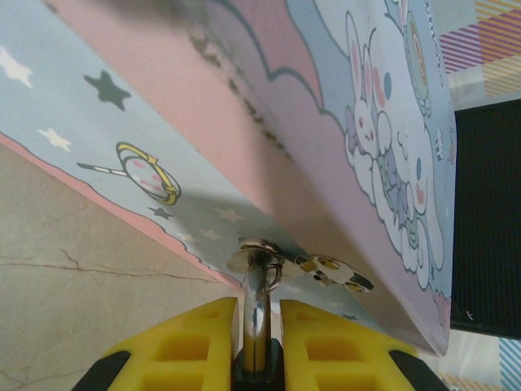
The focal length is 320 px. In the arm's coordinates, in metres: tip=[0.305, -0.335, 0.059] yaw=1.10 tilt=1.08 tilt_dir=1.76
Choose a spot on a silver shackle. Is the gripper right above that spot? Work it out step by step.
Silver shackle: at (257, 285)
Where the gripper would land: (173, 303)
Error right in the picture ≈ -0.014 m, ignoring height (the point only appears right of the landing spot because of the viewpoint)
Error up in the picture ≈ 0.012 m
Picture right, in the arm's axes = (cos(yaw), sin(yaw)) = (cos(1.10), sin(1.10)) = (0.454, 0.891)
Picture up, in the arm's axes = (-sin(yaw), cos(yaw)) = (-0.891, 0.454)
Move = error right · picture right + error up · picture up = -0.014 · (0.454, 0.891) + 0.012 · (-0.891, 0.454) = (-0.017, -0.007) m
New position = tip + move = (0.305, -0.335) + (-0.017, -0.007) = (0.288, -0.342) m
Distance to move = √((-0.017)² + (-0.007)²) = 0.018 m
Lined up (within 0.02 m)? 0.018 < 0.02, so yes
